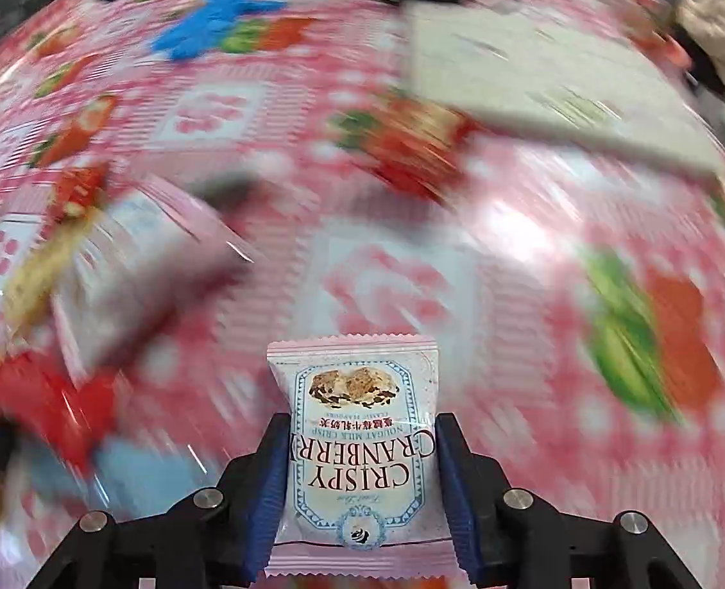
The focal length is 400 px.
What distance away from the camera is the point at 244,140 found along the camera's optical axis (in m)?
0.197

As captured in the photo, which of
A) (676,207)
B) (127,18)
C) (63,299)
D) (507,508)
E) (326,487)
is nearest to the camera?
(507,508)

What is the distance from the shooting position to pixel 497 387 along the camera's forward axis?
0.131m

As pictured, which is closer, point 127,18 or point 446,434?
point 446,434

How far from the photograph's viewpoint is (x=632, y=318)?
5.61 inches

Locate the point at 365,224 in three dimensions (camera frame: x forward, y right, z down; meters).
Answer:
(0.165, 0.001, -0.029)

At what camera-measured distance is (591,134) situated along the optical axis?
0.624 feet

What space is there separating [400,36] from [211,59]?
0.146 m

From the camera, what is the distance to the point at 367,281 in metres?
0.152

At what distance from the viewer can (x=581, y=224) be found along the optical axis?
0.166 meters

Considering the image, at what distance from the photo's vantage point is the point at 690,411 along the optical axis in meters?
0.121

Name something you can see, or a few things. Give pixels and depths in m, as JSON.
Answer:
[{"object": "Crispy Cranberry packet", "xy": [360, 441], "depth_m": 0.101}, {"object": "blurred strawberry tablecloth", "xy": [552, 281], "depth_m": 0.152}]

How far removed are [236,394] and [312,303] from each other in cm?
4.4

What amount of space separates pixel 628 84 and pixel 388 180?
234mm

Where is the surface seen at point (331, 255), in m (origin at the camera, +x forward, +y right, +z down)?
(0.158, -0.012, -0.016)

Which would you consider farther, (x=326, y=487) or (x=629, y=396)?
(x=629, y=396)

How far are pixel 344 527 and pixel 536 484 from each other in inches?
2.70

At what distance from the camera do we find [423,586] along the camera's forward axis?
100 millimetres
